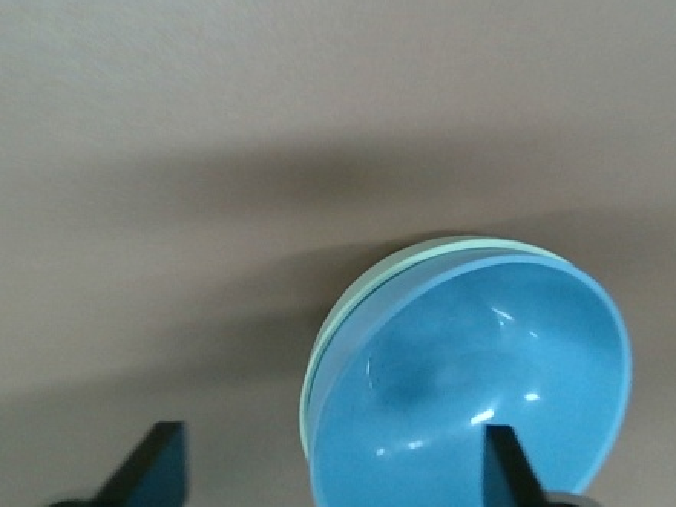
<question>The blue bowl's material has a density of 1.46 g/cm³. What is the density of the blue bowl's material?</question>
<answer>1.46 g/cm³</answer>
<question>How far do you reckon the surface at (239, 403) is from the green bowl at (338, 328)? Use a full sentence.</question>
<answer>The surface at (239, 403) and the green bowl at (338, 328) sit about 0.081 m from each other.</answer>
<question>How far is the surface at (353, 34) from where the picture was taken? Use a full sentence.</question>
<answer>The surface at (353, 34) appears at a camera distance of 0.244 m.</answer>
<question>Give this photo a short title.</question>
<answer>Nested Bowls Near a Gripper</answer>
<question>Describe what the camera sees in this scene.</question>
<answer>A shiny blue bowl sits nested inside a pale green one on a plain greyish-brown surface. Two dark gripper fingers reach in from the bottom edge, one of them overlapping the blue bowl. Soft shadows fall across the surface, and small bright reflections show inside the bowl.</answer>
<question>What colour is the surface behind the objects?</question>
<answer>Greyish brown</answer>
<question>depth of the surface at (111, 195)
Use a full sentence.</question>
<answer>The surface at (111, 195) has a depth from the camera of 0.251 m.</answer>
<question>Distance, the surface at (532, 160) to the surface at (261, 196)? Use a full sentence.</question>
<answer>The surface at (532, 160) and the surface at (261, 196) are 0.127 m apart.</answer>
